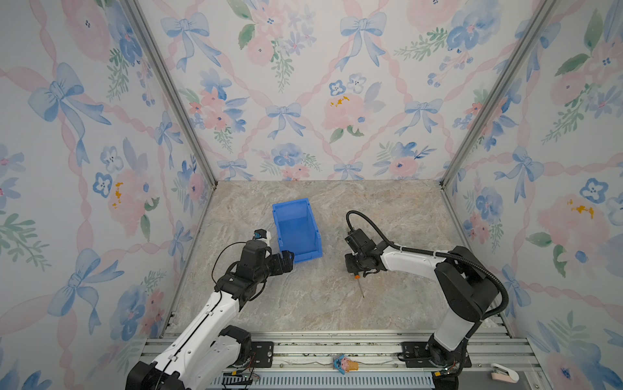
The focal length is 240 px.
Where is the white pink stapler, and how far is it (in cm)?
(499, 372), 71.0 cm
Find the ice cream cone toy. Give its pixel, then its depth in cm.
(344, 365), 71.1 cm
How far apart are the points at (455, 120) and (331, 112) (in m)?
0.513
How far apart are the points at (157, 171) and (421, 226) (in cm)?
106.1
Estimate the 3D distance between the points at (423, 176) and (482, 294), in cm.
85.6
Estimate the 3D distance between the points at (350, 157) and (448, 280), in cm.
78.7
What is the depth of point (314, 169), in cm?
120.4
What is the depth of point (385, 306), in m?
0.851
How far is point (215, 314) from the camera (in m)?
0.510
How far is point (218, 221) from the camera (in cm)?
108.3
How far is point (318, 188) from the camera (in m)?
1.205
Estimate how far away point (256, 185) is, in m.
1.215
